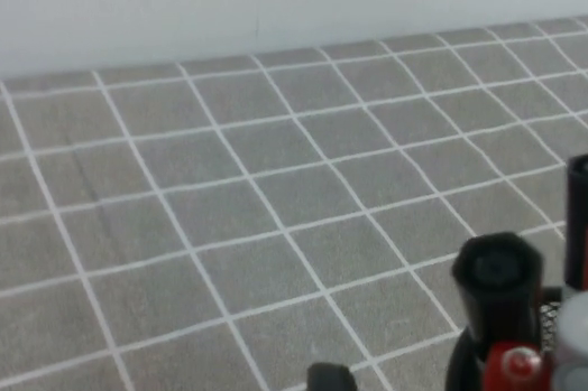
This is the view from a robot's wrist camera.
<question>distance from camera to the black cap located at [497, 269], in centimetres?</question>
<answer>13.1</answer>
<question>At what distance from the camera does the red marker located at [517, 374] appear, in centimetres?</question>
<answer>12.1</answer>
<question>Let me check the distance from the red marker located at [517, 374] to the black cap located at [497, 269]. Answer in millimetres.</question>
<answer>21</answer>
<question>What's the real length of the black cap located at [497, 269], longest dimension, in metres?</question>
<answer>0.021</answer>
